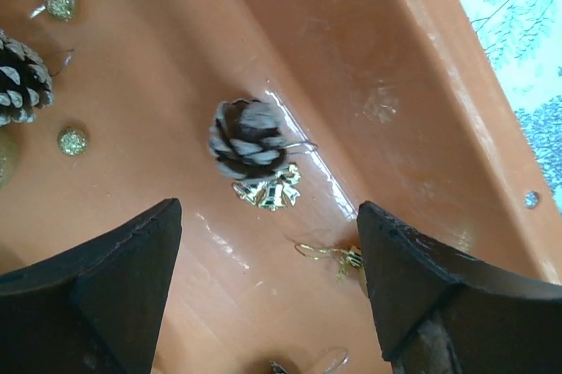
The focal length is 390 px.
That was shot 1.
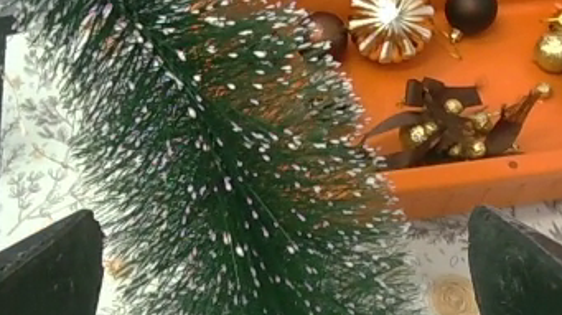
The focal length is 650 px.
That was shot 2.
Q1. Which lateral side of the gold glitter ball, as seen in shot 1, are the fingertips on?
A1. right

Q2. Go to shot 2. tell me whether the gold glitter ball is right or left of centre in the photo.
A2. right

